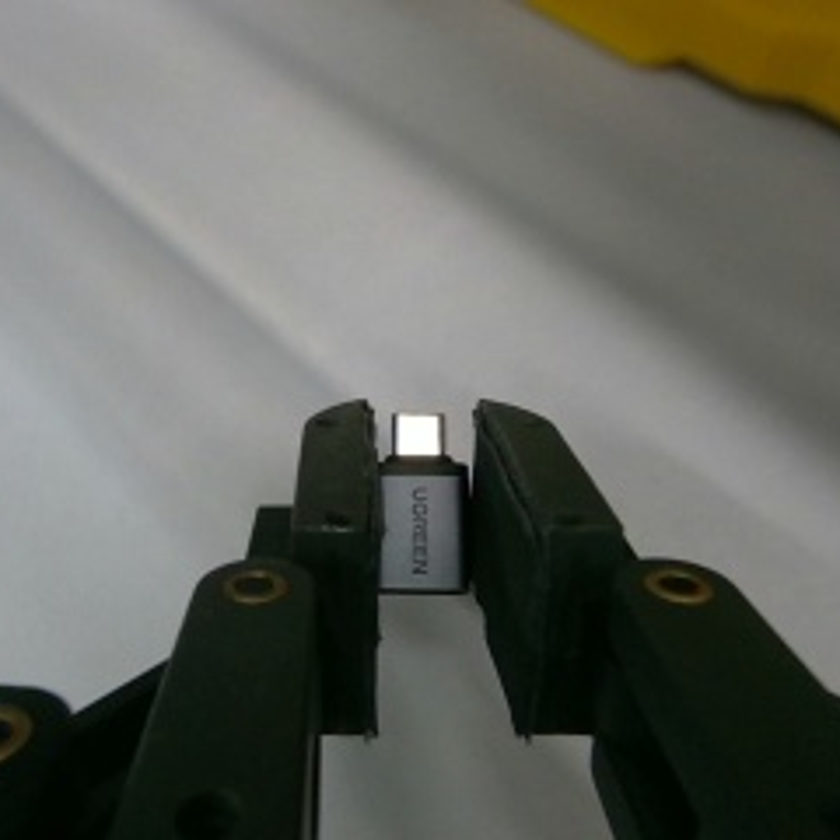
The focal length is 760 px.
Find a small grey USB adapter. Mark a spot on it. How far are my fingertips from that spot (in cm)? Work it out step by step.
Where the fingertips would meet: at (419, 463), depth ≈ 11.2 cm
Small grey USB adapter: at (425, 481), depth ≈ 9.4 cm
Forward = object depth − fingertip depth = 9.4 − 11.2 = -1.8 cm
Right of the fingertips ≈ -0.1 cm
Down from the fingertips ≈ 0.1 cm
Total distance = √(forward² + right² + down²) = √((-1.8)² + (-0.1)² + 0.1²) = 1.8 cm
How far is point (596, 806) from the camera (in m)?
0.11
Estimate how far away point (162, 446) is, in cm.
13.6
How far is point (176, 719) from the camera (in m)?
0.05
